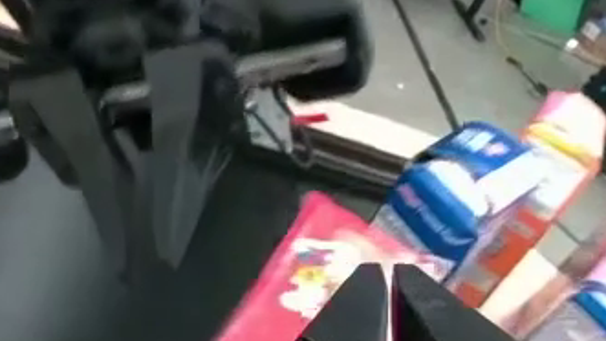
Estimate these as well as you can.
> the depth at the spot at pixel (37, 294)?
a. 0.7 m b. 2.0 m c. 1.2 m d. 0.4 m
d.
> Estimate depth: the spot at pixel (478, 55).
a. 4.0 m b. 8.0 m
a.
> What's the distance from my viewpoint to the spot at pixel (390, 129)?
a. 0.6 m b. 1.2 m c. 0.8 m
c.
> Order the spot at pixel (551, 65) and the spot at pixel (513, 114) by distance to the camera: which is closest?
a. the spot at pixel (551, 65) b. the spot at pixel (513, 114)
b.
> Which is further off, the spot at pixel (427, 305) or the spot at pixel (422, 4)?
a. the spot at pixel (422, 4) b. the spot at pixel (427, 305)
a.
> Estimate, in the real 3D scene, the distance from the spot at pixel (513, 114) to the spot at pixel (478, 55).
a. 1.1 m b. 0.7 m
b.
